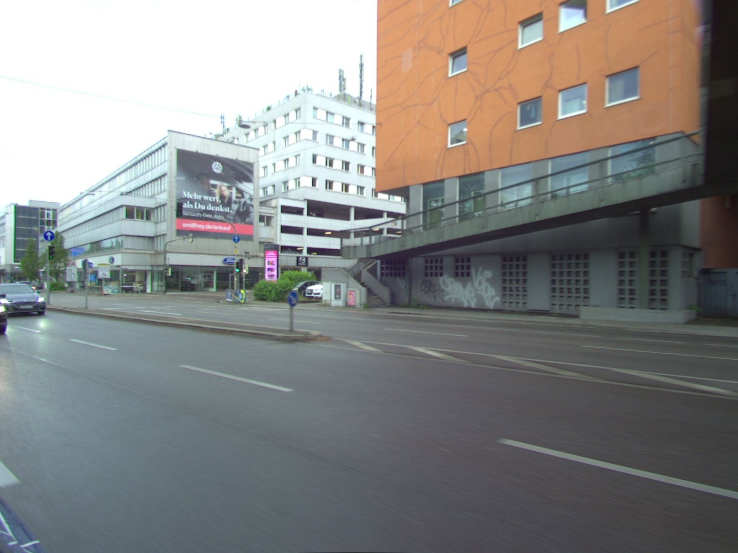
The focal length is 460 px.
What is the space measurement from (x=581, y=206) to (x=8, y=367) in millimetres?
17860

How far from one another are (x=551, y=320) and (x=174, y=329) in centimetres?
1477

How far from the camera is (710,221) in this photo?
2102 cm

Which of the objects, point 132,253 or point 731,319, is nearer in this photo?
point 731,319

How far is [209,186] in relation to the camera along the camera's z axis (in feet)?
185

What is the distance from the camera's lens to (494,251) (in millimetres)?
24194

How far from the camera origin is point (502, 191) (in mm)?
19998

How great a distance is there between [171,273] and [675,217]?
49533 mm

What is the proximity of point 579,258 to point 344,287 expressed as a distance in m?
13.3

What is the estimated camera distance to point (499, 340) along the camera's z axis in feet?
39.3

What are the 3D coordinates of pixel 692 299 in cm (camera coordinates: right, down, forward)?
(1336, 92, 1938)

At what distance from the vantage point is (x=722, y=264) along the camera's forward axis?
74.2 ft

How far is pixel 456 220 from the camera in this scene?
26.0 meters

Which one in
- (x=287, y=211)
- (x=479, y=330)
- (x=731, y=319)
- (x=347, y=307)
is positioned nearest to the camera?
(x=479, y=330)

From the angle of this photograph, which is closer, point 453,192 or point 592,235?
point 592,235

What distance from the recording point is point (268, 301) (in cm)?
3534

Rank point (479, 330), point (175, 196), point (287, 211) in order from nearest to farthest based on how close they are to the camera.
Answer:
point (479, 330)
point (175, 196)
point (287, 211)

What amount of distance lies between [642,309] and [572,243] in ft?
13.8

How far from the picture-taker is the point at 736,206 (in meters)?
24.9

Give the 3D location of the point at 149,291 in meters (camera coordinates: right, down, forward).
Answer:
(-27.55, 1.81, 57.07)

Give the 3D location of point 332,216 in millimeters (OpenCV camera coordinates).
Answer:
(-6076, -9755, 76848)

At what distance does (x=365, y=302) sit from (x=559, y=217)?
1240cm
